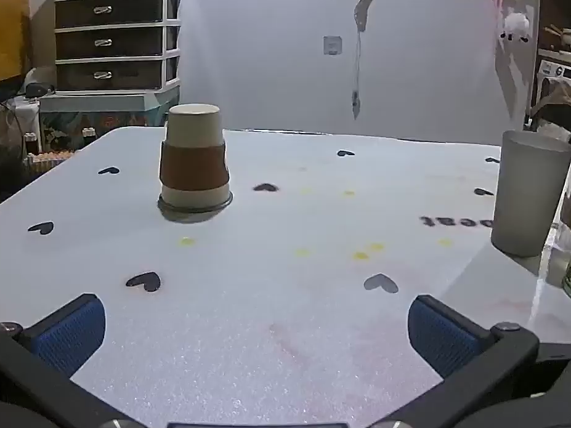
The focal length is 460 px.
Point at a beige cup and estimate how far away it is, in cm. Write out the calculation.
Location: (194, 173)
Endpoints: (161, 158), (225, 157)
Size in pixels = sqrt((225 - 161)**2 + (158 - 157)**2) = 64 px
True size ~ 6.8 cm
Depth = focal length * true size / size in pixels = 460 * 6.8 / 64 = 48.9 cm
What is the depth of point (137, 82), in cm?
116.2
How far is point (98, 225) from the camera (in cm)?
44.4
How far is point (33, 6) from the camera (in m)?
1.31
